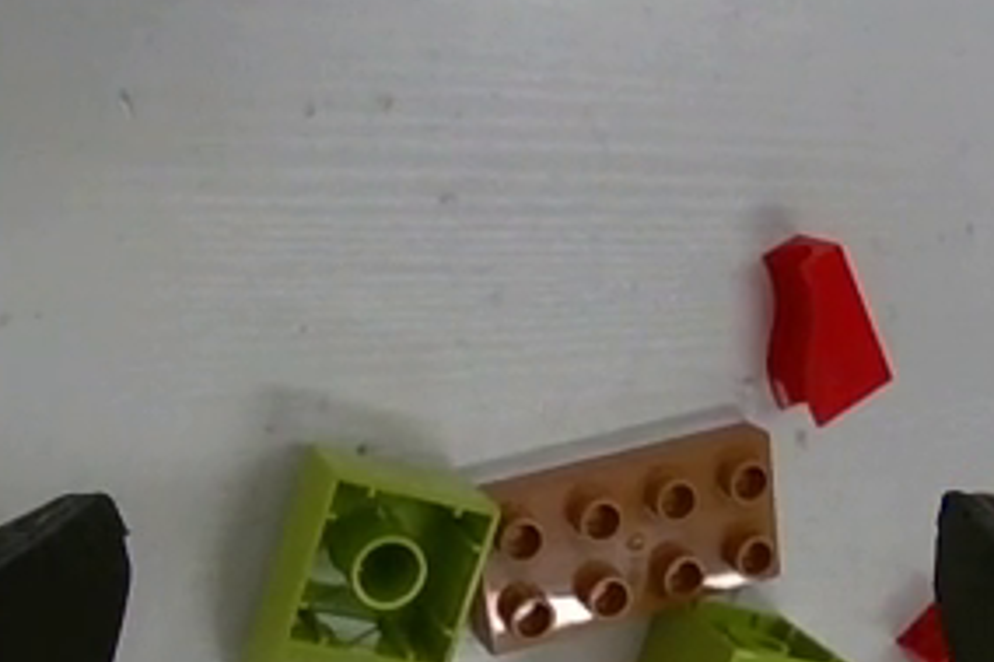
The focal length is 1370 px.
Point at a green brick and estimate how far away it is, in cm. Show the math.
Location: (372, 576)
Opposite edges: (275, 562), (463, 618)
Size in the image = sqrt((463 - 275)^2 + (618 - 562)^2) = 196 px
Actual size: about 3.4 cm
Distance from the camera = focal length * actual size / size in the image = 1370 * 3.4 / 196 = 23.8 cm
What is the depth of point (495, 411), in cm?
26.0
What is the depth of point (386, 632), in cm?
24.4
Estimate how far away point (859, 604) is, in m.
0.30
